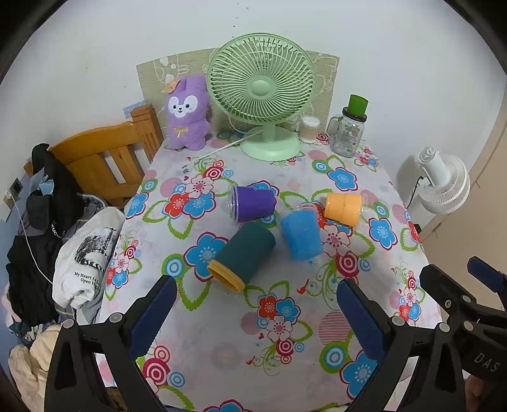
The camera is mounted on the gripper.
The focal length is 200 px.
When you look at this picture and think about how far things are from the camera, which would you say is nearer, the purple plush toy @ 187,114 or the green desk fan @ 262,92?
The green desk fan is in front.

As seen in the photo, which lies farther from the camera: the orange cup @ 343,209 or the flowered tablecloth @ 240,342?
The orange cup.

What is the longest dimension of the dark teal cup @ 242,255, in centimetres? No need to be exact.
11cm or so.

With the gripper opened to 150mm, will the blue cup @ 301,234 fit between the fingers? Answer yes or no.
yes

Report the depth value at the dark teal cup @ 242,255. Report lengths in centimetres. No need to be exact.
28cm, roughly.

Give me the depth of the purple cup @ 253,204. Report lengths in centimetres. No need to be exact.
I'd say 35cm.

